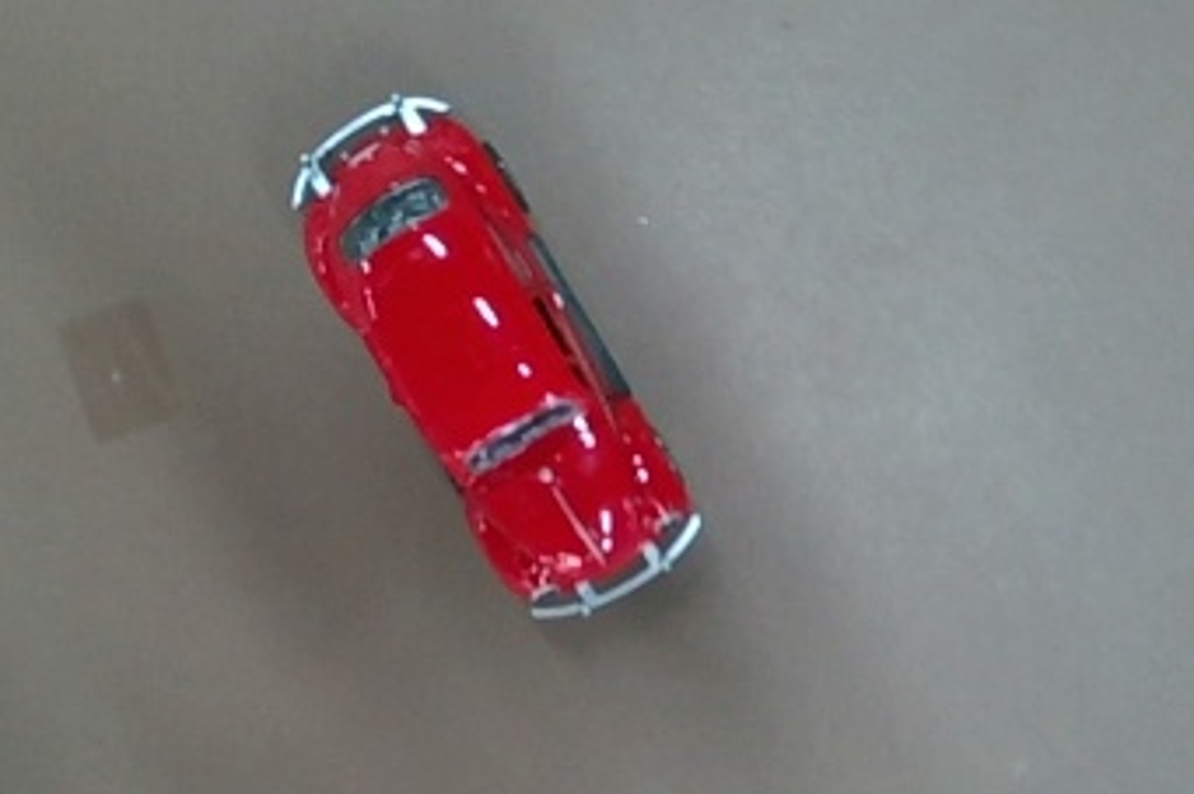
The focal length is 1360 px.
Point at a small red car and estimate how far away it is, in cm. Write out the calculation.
Pixel: (421, 243)
Endpoints: (352, 120), (623, 593)
Size in the image = sqrt((623 - 352)^2 + (593 - 120)^2) = 545 px
Physical size: about 11.6 cm
Distance = focal length * physical size / size in the image = 1360 * 11.6 / 545 = 28.9 cm
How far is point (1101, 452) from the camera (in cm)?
29.6
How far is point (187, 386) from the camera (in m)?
0.315
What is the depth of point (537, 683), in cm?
31.9
